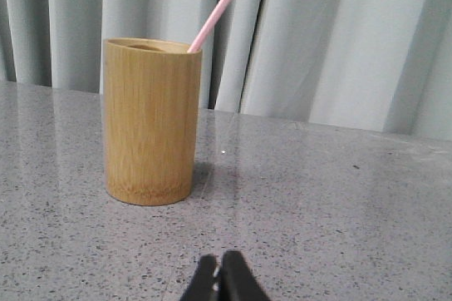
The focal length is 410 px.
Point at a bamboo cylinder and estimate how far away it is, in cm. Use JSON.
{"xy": [153, 119], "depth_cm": 31.5}
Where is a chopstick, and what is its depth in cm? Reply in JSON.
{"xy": [213, 17], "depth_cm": 33.3}
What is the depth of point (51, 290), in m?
0.241
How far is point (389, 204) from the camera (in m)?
0.405
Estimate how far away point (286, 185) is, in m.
0.424
